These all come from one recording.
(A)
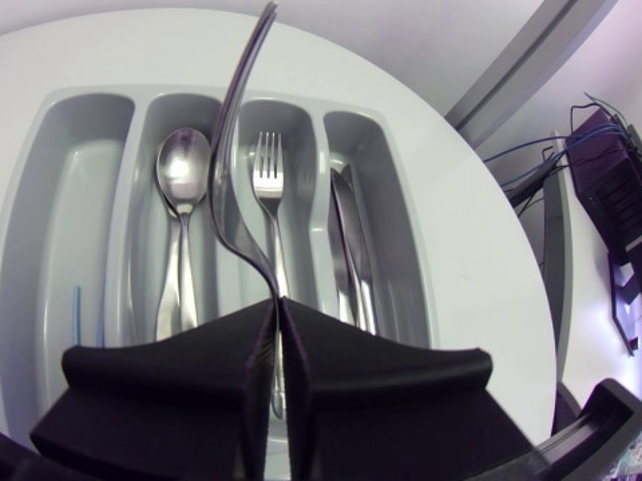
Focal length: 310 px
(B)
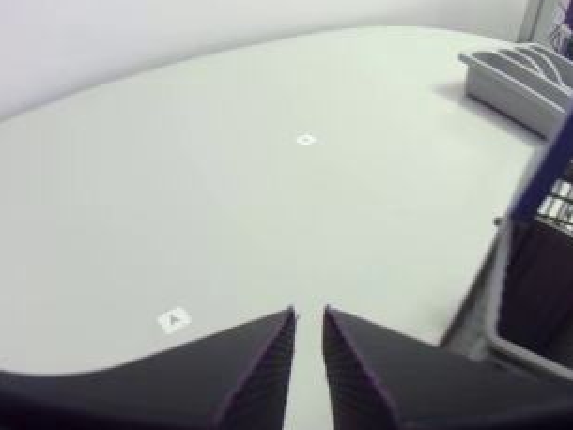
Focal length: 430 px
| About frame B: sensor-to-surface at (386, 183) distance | 37.2 cm. |
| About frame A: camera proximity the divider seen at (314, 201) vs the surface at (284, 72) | The divider seen at (314, 201). |
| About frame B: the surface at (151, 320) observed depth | 25.2 cm. |
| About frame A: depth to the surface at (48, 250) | 15.3 cm. |
